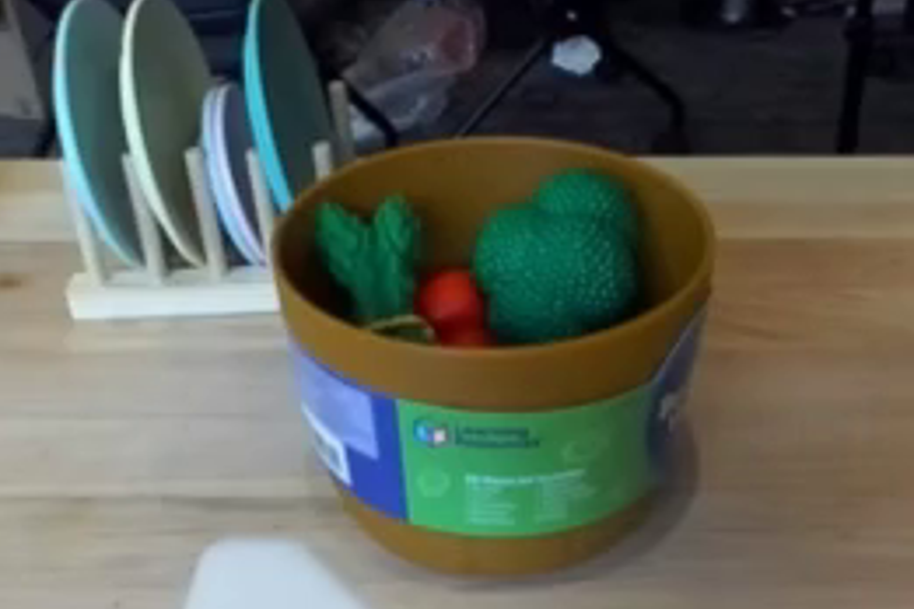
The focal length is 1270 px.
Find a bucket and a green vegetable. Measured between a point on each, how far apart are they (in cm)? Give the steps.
Bucket: at (481, 456), depth ≈ 37.2 cm
Green vegetable: at (562, 260), depth ≈ 40.7 cm
Difference across the image ≈ 6.5 cm
Depth difference = 40.7 − 37.2 = 3.5 cm
Distance = √(difference across the image² + depth difference²) = √(6.5² + 3.5²) = 7.4 cm
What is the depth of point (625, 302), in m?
0.41
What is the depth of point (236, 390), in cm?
50.5
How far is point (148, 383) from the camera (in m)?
0.51
